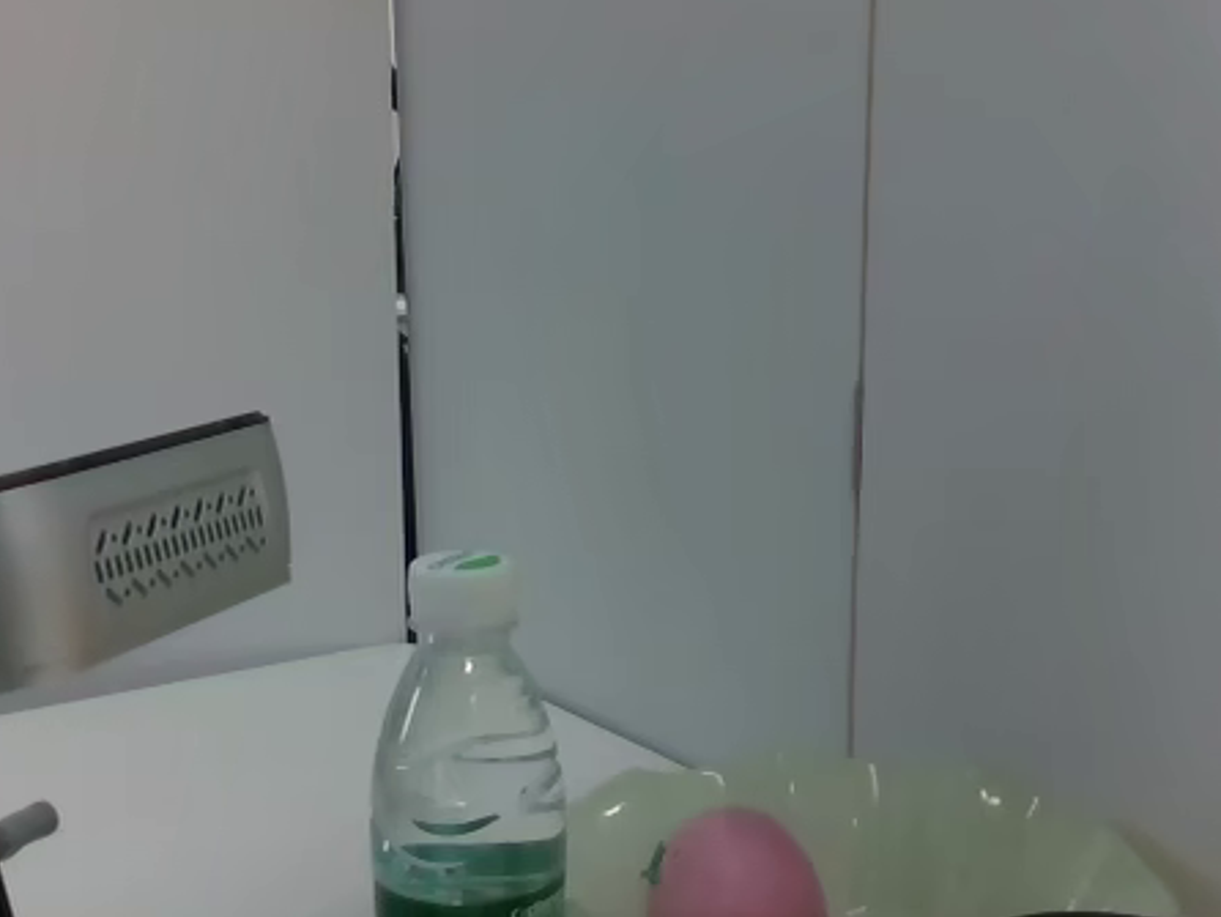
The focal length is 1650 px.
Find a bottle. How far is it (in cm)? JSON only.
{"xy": [466, 770], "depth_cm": 48.8}
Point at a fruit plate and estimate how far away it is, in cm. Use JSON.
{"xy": [929, 855], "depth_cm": 64.7}
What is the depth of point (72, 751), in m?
0.869
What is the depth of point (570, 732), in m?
0.894
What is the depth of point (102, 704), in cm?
94.6
